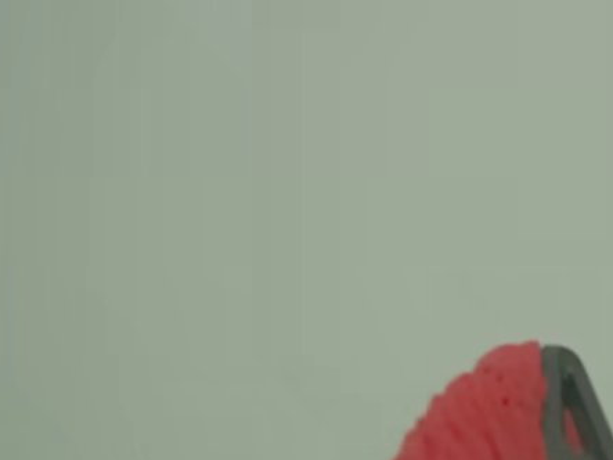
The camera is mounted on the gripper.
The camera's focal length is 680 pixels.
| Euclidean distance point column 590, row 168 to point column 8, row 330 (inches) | 16.1 |
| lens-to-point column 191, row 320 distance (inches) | 19.6 |
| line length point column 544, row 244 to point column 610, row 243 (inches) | 1.8 |
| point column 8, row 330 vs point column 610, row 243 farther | point column 8, row 330 |
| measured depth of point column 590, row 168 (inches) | 17.7 |
